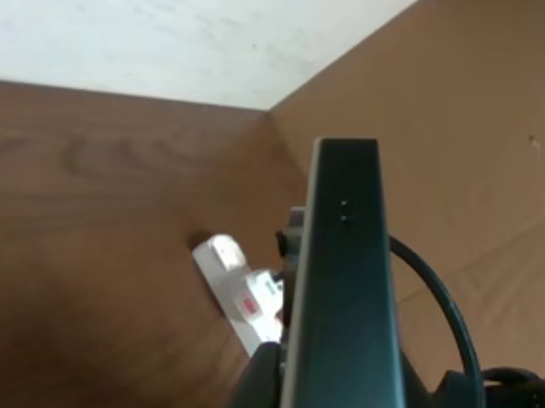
Prompt: Tell me the distance between the camera and point (143, 372). Answer in centimeters.
Response: 55.4cm

Prompt: which one is more distant point (10, 0) or point (534, 112)
Response: point (534, 112)

Prompt: How much distance separates the camera from point (409, 50)? Answer in centimeters.
Response: 98.3cm

Prompt: Which has the larger depth value, point (130, 116) or point (73, 270)?
Response: point (130, 116)

Prompt: Guess how far point (194, 384) is from the lens. Answer in centimeters.
Response: 59.8cm

Prompt: Find the real distance, not the image one, between point (73, 270) and point (409, 50). Answer in centimeters.
Response: 66.1cm

